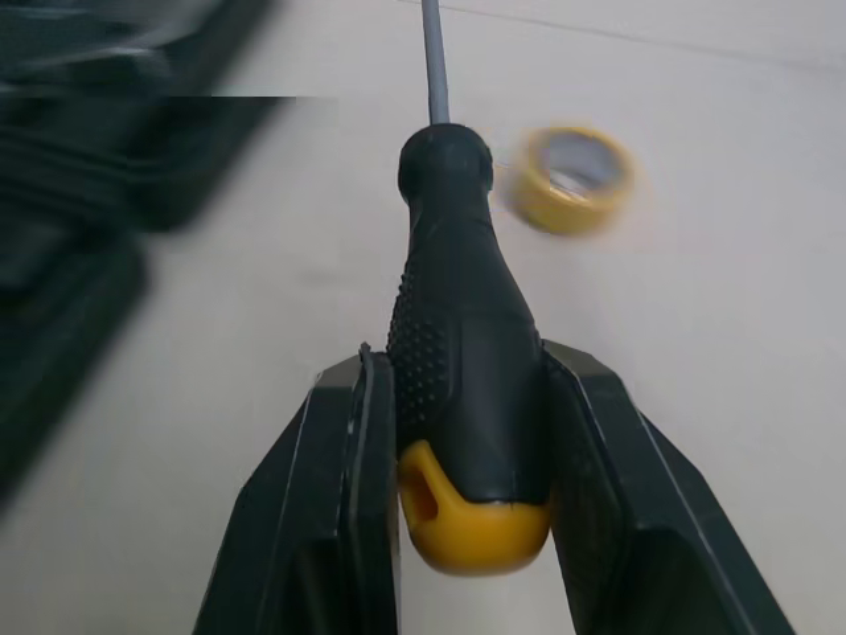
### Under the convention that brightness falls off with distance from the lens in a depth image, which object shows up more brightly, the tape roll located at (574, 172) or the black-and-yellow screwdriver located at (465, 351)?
The black-and-yellow screwdriver

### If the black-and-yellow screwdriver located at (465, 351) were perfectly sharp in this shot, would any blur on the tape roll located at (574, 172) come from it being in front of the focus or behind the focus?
Behind the focus

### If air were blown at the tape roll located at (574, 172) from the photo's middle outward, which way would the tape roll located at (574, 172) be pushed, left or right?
Right

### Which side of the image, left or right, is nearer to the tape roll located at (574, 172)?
Right

